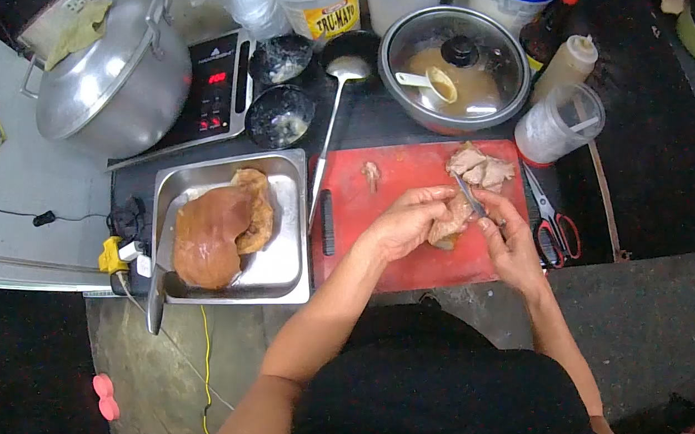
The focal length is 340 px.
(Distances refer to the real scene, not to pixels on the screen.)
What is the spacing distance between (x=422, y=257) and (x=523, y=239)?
25.3 centimetres

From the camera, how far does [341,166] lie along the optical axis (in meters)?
0.620

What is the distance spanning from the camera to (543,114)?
1.486ft

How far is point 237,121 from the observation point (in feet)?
2.070

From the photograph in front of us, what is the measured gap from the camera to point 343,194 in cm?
61.3

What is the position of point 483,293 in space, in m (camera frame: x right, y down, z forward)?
(0.525, 0.299, 1.229)

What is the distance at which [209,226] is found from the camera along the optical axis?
55.2 cm

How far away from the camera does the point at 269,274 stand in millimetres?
607

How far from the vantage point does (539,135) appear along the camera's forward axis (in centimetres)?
48.4

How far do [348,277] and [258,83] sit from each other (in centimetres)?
49.3

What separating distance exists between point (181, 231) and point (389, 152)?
15.89 inches

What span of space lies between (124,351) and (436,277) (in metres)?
1.756

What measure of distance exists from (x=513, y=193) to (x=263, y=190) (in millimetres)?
458

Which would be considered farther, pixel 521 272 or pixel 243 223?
pixel 243 223

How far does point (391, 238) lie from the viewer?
374 millimetres

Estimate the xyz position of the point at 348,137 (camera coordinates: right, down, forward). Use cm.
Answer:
(0.0, -15.3, 64.6)

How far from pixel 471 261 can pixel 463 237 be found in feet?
0.171

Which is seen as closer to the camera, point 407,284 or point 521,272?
point 521,272

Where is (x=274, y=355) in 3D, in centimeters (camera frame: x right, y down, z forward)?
(-8.4, 15.2, 35.0)

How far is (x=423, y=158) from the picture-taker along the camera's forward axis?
2.002 ft

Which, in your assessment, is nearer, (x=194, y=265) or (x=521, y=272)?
(x=521, y=272)
